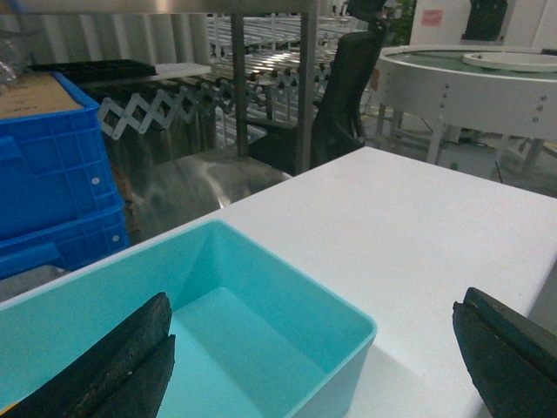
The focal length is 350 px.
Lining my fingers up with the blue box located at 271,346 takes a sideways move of 0.9 in left.
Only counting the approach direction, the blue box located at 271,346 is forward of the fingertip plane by 7.2 in.
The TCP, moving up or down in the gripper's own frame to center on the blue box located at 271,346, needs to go 9.7 in down.
